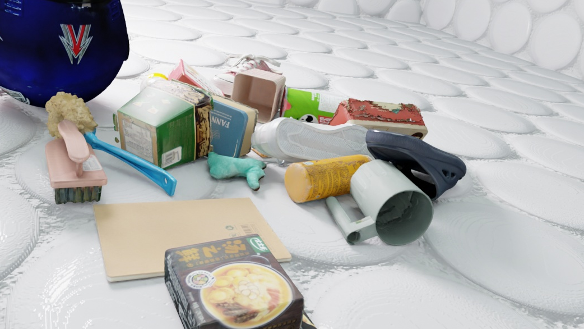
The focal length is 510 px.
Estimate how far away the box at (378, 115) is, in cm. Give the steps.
Opposite edges: (332, 117), (428, 131)
Actual size ≈ 18.3 cm
Size in pixels = √((428 − 332)² + (131 − 117)²) = 97 px
Depth = focal length × actual size / size in pixels = 510 × 18.3 / 97 = 96.2 cm
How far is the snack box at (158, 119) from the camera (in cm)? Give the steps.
Opposite edges: (116, 122), (210, 122)
Actual size ≈ 14.2 cm
Size in pixels = 210 − 116 = 94 px
Depth = focal length × actual size / size in pixels = 510 × 14.2 / 94 = 77.0 cm
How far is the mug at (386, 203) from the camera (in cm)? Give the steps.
Opposite edges: (356, 170), (420, 237)
Actual size ≈ 12.8 cm
Size in pixels = √((420 − 356)² + (237 − 170)²) = 93 px
Depth = focal length × actual size / size in pixels = 510 × 12.8 / 93 = 70.2 cm
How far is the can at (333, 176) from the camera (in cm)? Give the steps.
Opposite edges: (285, 172), (371, 160)
Actual size ≈ 13.1 cm
Size in pixels = √((371 − 285)² + (172 − 160)²) = 87 px
Depth = focal length × actual size / size in pixels = 510 × 13.1 / 87 = 76.8 cm
